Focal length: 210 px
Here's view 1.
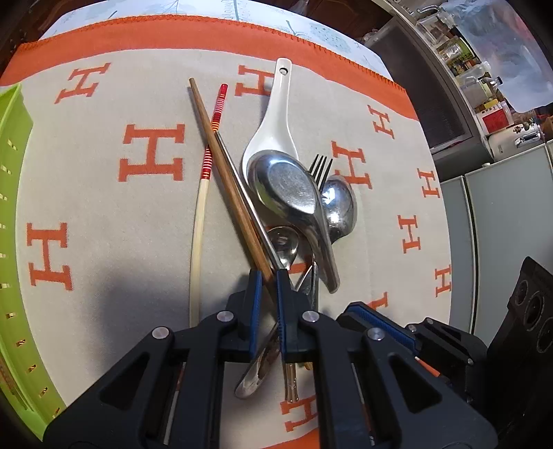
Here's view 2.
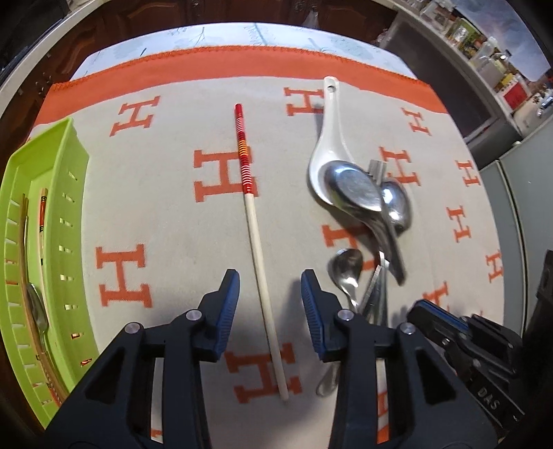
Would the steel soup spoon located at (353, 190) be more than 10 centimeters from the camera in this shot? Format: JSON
{"result": true}
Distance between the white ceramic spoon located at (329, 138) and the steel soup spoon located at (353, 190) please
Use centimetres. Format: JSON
{"result_cm": 5.6}
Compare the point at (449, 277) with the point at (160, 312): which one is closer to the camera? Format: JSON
{"result": "point at (160, 312)"}
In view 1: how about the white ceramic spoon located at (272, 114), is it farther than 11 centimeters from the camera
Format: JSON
{"result": true}
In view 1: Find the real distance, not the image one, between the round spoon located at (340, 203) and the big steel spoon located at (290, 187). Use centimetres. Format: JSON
{"result_cm": 5.7}
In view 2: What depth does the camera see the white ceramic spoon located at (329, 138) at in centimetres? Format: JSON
{"result_cm": 16.8}
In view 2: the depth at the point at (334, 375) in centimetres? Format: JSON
{"result_cm": 11.9}
